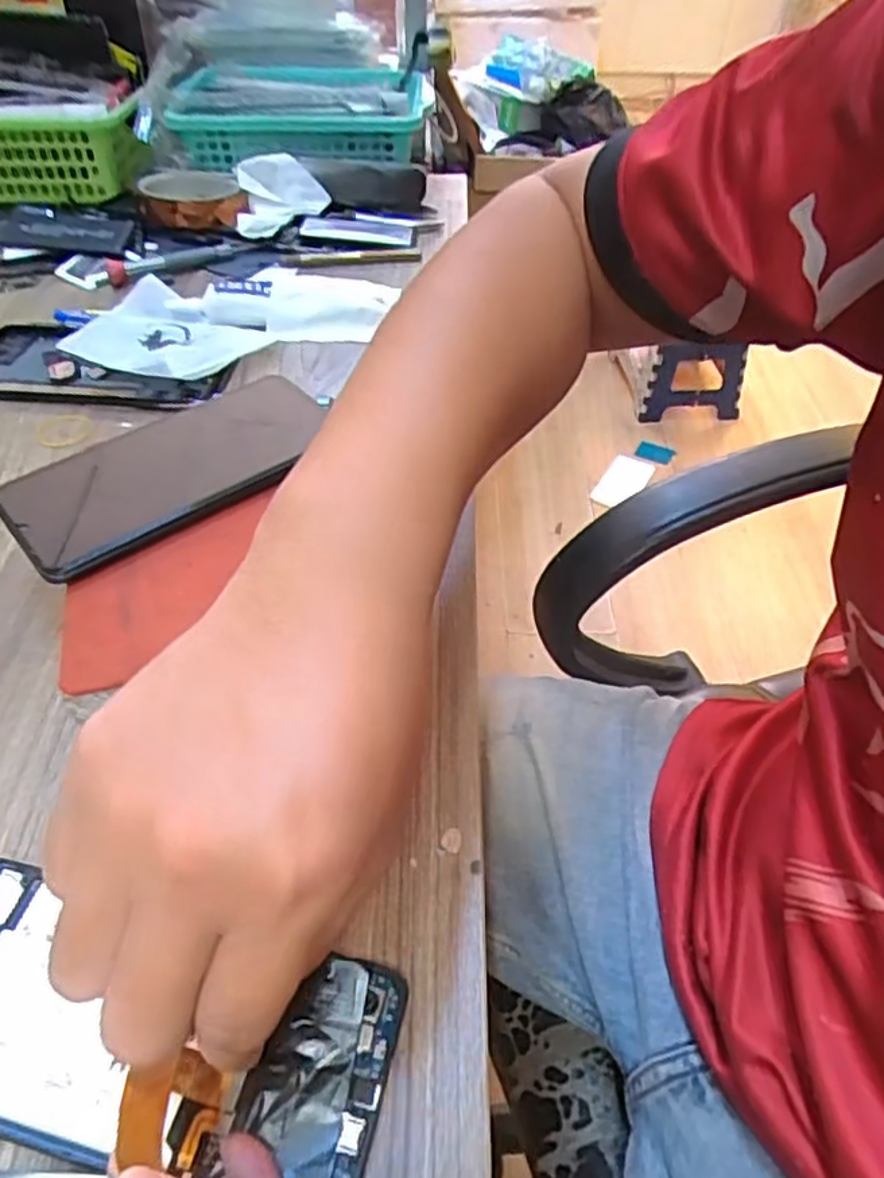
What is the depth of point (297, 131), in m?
0.698
